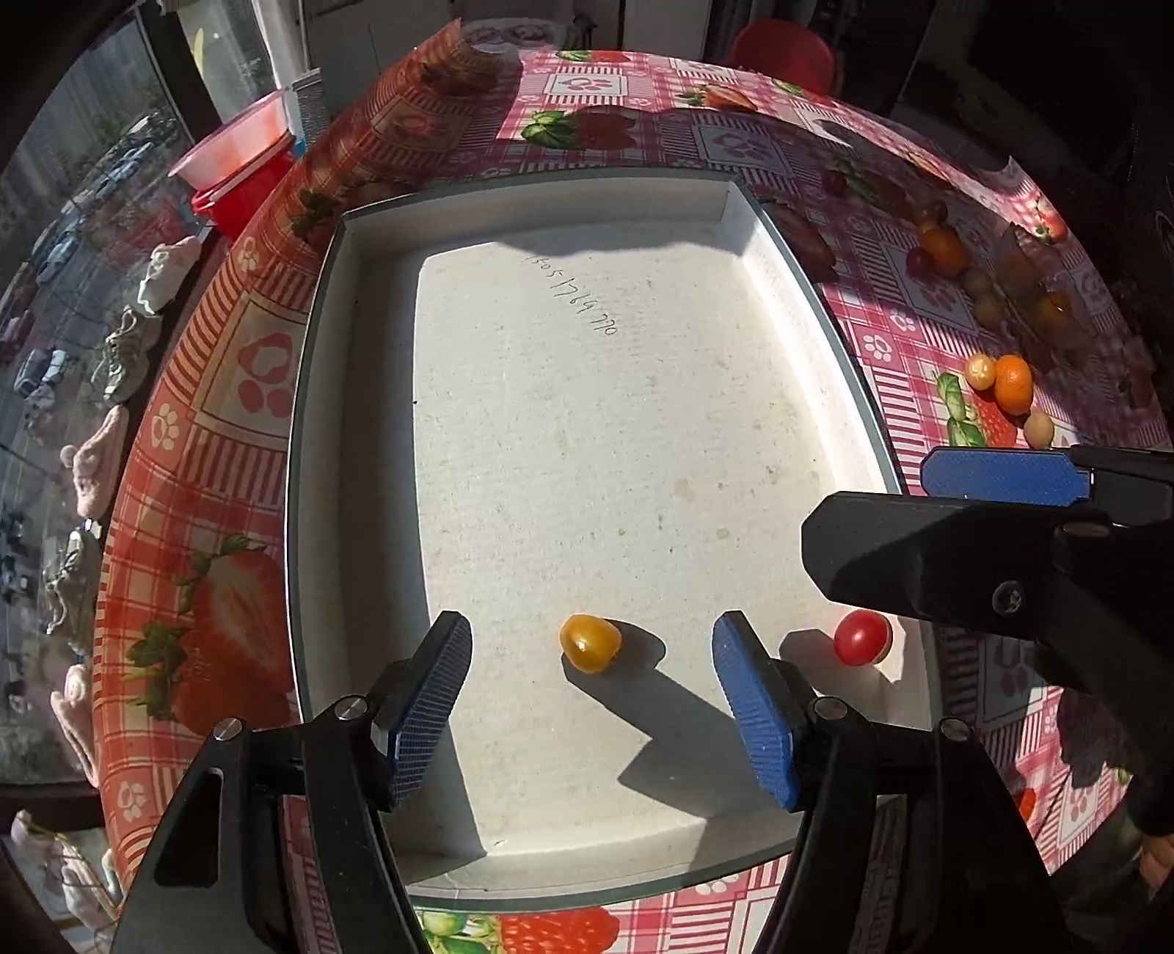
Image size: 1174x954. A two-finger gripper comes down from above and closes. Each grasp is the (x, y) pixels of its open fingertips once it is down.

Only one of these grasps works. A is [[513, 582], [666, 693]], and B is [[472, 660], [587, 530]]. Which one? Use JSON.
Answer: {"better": "A", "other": "misses"}

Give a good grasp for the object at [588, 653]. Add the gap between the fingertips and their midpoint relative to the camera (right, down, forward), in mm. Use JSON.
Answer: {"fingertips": [[580, 701], [596, 584]], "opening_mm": 40, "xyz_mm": [-1, 47, 146]}

